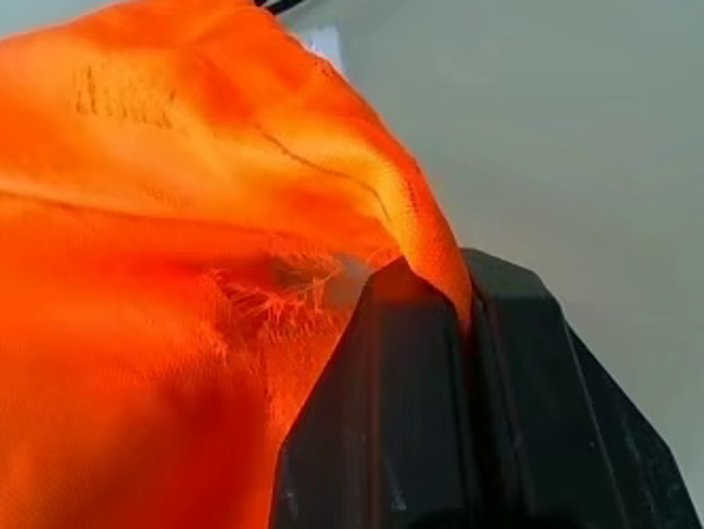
distance camera the spot at pixel (647, 470)
I need it in cm. Roughly is fine. Number only. -> 6
Work out how far the spot at pixel (216, 329) is from the spot at pixel (571, 487). I need it in cm. Roughly is fine. Number only. -> 6
Which is the closer of the two, the spot at pixel (571, 487) or the spot at pixel (216, 329)? -> spot at pixel (571, 487)
